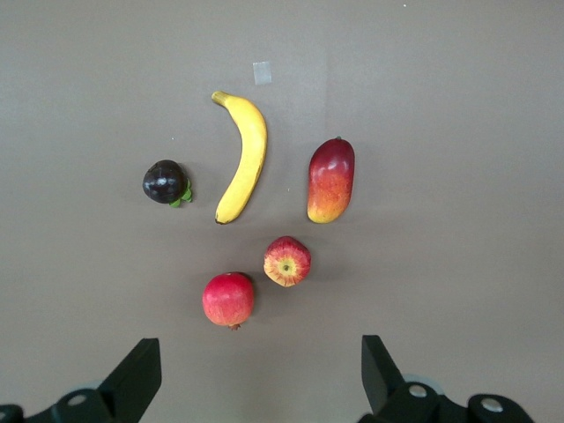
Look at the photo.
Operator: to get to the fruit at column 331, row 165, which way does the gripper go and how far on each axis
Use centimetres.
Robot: Right by 7.2 cm, up by 10.3 cm and forward by 29.9 cm
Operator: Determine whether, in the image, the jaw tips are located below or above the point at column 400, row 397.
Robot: Above
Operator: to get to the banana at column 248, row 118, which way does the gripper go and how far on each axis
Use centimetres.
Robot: Left by 4.1 cm, up by 16.8 cm and forward by 32.0 cm
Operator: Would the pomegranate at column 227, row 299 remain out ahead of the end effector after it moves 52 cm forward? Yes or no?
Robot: No
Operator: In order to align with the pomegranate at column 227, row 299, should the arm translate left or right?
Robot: Left
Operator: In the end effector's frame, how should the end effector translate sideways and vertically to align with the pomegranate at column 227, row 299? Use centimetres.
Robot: Left by 7.1 cm and down by 8.4 cm
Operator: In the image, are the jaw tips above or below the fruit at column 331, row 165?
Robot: Below
